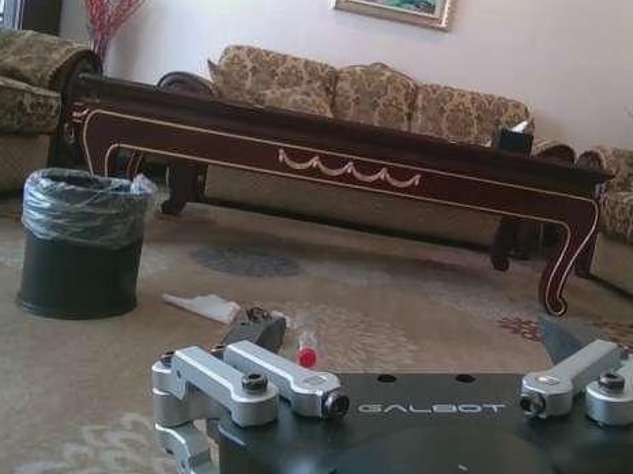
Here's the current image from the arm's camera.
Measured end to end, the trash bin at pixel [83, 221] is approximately 30.9 cm.
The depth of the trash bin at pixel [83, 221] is 101.7 cm.
